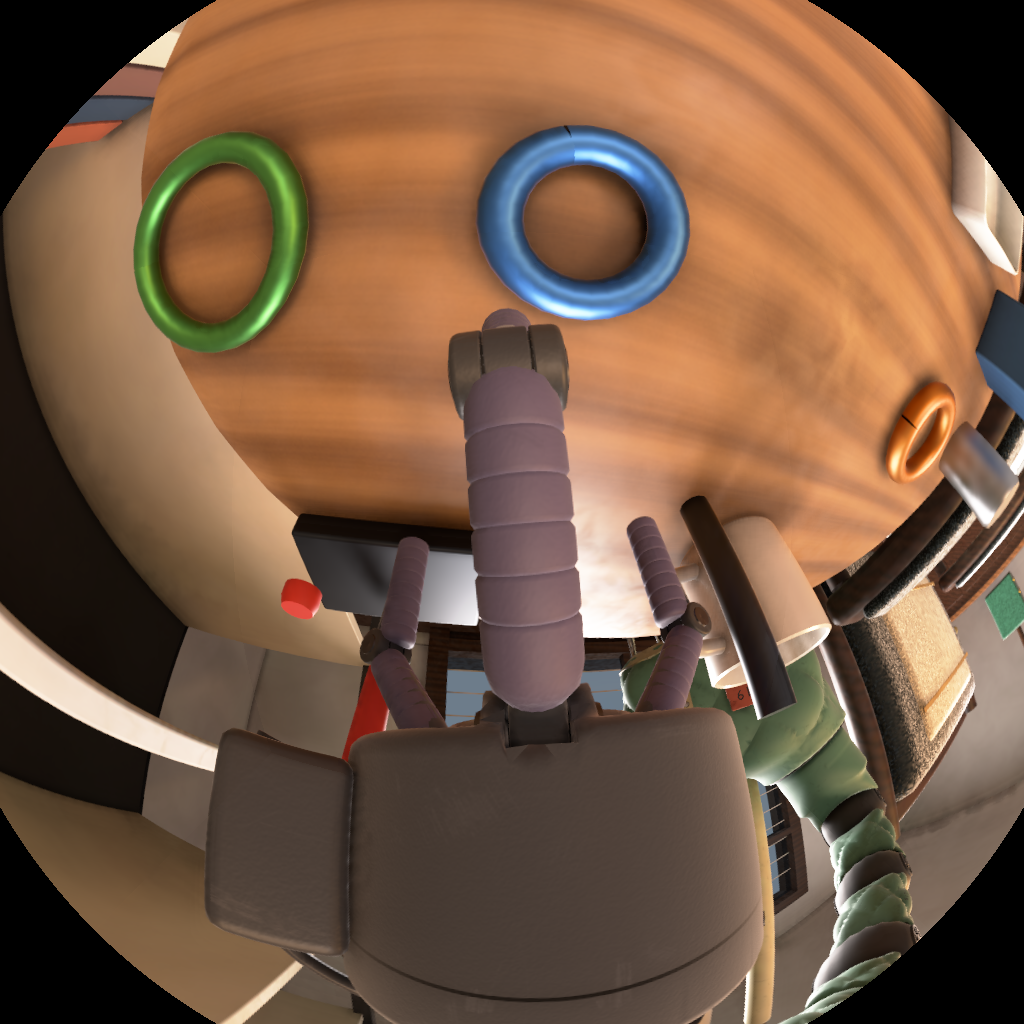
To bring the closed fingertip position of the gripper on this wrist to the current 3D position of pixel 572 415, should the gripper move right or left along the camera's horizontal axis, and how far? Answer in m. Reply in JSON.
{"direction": "right", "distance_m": 0.024}

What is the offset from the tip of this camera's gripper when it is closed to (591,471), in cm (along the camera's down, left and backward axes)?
(-1.0, -3.7, -4.7)

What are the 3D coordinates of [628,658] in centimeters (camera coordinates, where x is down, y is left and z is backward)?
(95.6, -76.0, -210.8)

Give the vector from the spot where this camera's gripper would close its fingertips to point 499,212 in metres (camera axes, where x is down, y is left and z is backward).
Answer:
(-0.082, 0.008, 0.049)

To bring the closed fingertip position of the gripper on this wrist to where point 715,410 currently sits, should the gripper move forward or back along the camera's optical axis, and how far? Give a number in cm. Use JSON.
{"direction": "forward", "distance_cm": 2.1}

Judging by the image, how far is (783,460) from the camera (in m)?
0.176

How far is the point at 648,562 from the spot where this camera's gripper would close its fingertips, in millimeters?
58

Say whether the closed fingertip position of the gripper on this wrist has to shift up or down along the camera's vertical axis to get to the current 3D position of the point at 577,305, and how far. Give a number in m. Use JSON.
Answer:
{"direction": "up", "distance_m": 0.060}

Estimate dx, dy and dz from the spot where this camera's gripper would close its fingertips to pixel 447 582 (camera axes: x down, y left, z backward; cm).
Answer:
(5.4, 4.3, -8.1)

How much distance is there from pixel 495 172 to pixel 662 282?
6.7 centimetres

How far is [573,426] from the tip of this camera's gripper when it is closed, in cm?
4.7

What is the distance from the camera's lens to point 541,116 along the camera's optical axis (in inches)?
2.59

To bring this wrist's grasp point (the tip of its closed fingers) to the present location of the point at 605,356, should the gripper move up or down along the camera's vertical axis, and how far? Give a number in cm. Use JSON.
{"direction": "up", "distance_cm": 5.4}

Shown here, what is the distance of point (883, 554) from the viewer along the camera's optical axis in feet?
1.196

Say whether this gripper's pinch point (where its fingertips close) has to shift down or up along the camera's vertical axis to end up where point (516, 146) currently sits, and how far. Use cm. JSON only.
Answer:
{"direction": "up", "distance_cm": 10.2}

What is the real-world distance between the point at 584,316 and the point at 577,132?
0.068 m

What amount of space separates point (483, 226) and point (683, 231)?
0.068m

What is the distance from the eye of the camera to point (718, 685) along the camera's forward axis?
19.2 centimetres

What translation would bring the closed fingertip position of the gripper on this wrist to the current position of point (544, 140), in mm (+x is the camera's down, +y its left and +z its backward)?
(-101, -6, 67)

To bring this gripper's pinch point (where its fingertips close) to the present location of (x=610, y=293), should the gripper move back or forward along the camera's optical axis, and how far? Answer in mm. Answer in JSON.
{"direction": "back", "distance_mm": 29}
